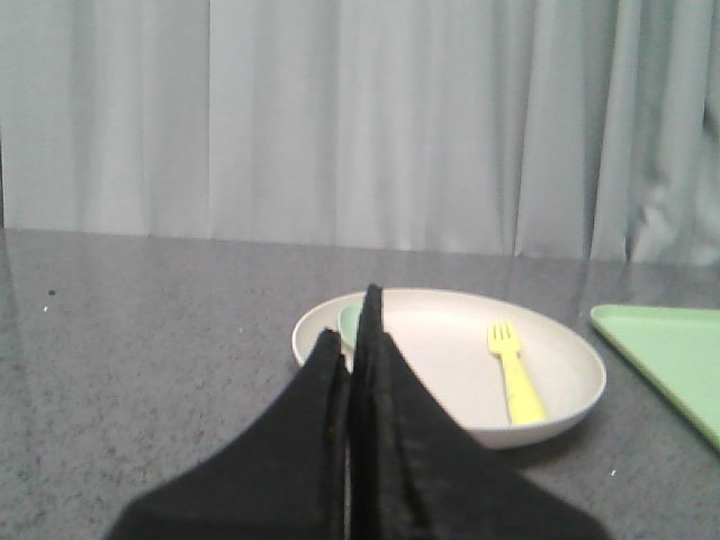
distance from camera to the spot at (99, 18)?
72.4 cm.
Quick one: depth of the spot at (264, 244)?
78.8 cm.
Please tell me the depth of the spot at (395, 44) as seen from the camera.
73.6 cm.
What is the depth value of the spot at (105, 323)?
48.8 cm.
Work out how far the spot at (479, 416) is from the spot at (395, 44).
53.0 cm.
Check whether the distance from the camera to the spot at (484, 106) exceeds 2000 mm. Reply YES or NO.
NO.
